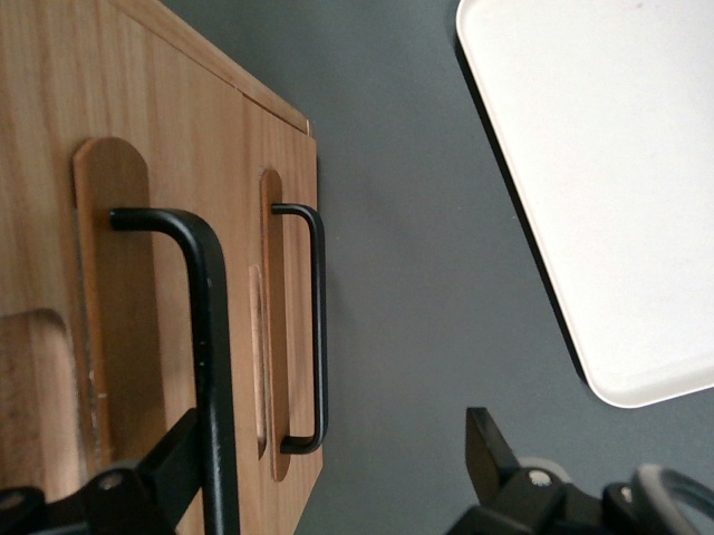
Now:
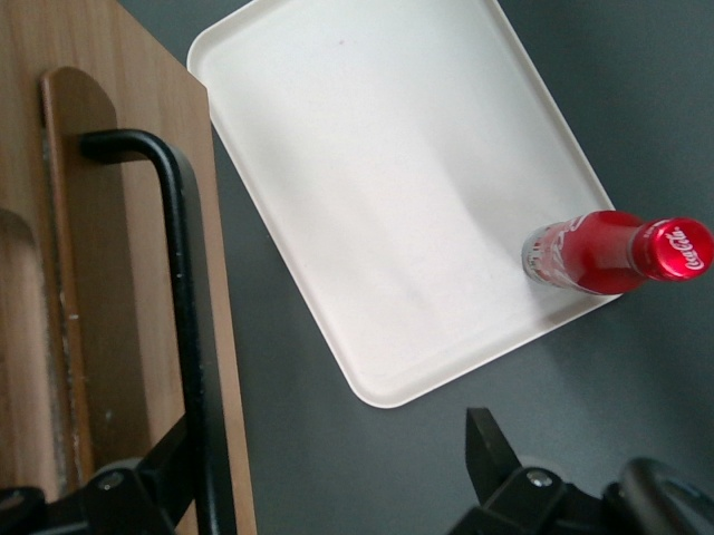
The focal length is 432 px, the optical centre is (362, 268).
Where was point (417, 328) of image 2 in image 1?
[667, 331]
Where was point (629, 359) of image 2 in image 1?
out of view
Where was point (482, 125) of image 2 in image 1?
out of view
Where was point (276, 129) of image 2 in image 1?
[544, 101]
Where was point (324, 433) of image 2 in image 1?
[544, 422]
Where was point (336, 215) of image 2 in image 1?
[598, 204]
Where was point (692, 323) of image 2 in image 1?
out of view
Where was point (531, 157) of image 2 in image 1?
out of view
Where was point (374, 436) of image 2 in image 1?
[598, 432]
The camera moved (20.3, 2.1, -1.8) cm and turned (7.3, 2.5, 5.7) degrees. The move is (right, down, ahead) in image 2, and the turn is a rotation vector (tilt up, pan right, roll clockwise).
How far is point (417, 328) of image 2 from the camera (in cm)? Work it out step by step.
Match in image 1: (667, 331)
Lens distortion: small
Without the rotation = (667, 331) rotated by (-7.3, -2.5, -5.7) degrees = (653, 356)
Shift in x = 653 - 417 = 236 px
Pixels from centre = 653 - 362 = 291 px
Depth = (focal length * move right - pixels from centre * move ahead) / shift = (432 * 20.3 - 291 * (-1.8)) / 236 = (8769.6 - (-523.8)) / 236 = 9293.4 / 236 = 39.4 cm
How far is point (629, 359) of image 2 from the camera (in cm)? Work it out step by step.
Match in image 1: out of view, so can't triangulate
Estimated depth: about 36.8 cm
